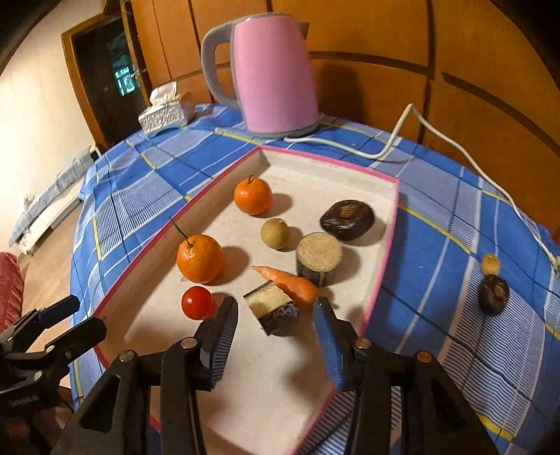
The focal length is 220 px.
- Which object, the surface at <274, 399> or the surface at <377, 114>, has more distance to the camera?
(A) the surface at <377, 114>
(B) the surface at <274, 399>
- A
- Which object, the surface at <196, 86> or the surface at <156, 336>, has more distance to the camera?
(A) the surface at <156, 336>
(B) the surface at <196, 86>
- B
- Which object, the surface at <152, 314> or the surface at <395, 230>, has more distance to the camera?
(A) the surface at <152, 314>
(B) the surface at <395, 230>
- B
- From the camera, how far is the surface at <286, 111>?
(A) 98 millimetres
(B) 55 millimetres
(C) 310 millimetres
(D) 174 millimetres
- C
